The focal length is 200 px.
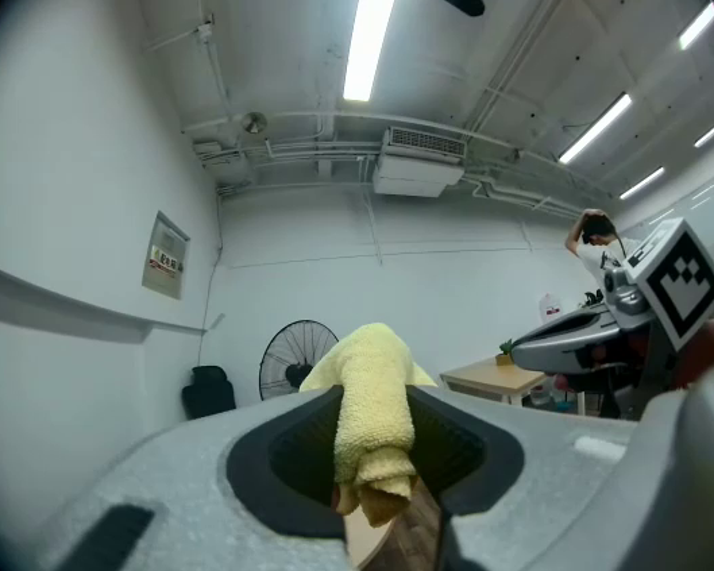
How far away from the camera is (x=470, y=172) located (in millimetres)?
2118

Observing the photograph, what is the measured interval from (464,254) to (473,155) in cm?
133.1

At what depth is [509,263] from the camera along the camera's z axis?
2.436 m

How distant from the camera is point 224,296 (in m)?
1.899

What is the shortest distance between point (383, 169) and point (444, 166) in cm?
67.1

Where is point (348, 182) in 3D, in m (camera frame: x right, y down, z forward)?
(-0.110, -1.241, 2.315)

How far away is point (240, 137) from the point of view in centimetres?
153.4

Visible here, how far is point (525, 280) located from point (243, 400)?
12.449ft

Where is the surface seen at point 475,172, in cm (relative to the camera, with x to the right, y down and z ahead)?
(147.8, -145.2, 213.2)

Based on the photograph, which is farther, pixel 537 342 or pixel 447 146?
pixel 447 146

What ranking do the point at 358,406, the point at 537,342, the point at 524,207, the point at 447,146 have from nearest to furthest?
1. the point at 358,406
2. the point at 537,342
3. the point at 447,146
4. the point at 524,207

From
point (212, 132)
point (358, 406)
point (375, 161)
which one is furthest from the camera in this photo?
point (375, 161)

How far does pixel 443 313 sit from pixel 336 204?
1775 millimetres

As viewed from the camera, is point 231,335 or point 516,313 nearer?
point 231,335

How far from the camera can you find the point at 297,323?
55.26 inches

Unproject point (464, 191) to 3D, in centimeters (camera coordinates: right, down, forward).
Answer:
(158.8, -142.4, 262.9)

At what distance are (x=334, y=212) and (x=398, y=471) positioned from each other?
244.5 centimetres

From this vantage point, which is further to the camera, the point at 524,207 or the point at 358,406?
the point at 524,207

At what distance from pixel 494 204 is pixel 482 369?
8.422ft

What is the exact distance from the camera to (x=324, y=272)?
2105mm

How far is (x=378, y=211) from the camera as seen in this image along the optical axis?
2383 mm

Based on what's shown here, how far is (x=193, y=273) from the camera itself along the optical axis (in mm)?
1580

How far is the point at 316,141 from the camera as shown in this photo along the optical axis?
179.7 cm
